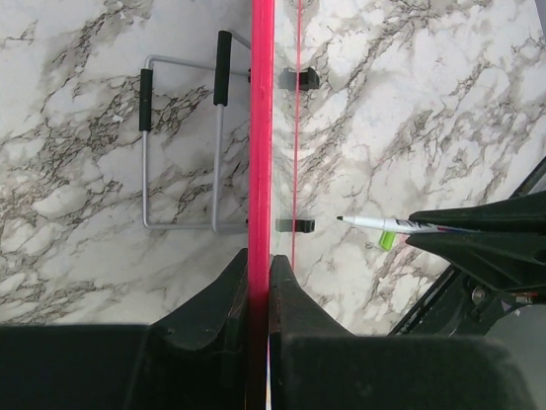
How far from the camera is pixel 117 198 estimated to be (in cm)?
34.2

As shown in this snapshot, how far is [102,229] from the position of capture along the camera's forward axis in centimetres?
33.8

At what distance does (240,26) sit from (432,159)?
31.0cm

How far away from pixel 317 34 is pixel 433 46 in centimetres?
18.7

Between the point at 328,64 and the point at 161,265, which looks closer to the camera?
the point at 161,265

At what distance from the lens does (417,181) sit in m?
0.515

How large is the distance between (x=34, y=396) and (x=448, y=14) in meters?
0.617

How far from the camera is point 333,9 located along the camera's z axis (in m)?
0.434

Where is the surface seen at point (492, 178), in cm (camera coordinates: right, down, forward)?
(34.0, -4.1, 59.4)

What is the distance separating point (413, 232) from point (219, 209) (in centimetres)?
19.3

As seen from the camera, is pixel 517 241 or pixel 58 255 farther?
pixel 58 255

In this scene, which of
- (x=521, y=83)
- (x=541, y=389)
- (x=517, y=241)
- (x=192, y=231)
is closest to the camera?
(x=517, y=241)

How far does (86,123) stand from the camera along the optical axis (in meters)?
0.326

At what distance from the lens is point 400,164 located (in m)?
0.499

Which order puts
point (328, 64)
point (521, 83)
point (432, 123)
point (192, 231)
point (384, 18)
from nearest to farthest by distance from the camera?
point (192, 231) → point (328, 64) → point (384, 18) → point (432, 123) → point (521, 83)

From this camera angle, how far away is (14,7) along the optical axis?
297mm

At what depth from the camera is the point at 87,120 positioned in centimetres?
32.6

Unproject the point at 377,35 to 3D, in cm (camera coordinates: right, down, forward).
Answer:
(12.6, -20.4, 46.6)

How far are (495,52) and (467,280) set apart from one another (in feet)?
1.125

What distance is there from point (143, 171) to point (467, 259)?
0.895 feet

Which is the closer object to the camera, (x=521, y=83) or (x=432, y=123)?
(x=432, y=123)

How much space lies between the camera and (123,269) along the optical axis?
0.348 metres

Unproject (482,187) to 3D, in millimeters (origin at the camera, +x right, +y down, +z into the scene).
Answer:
(319, -27, 583)
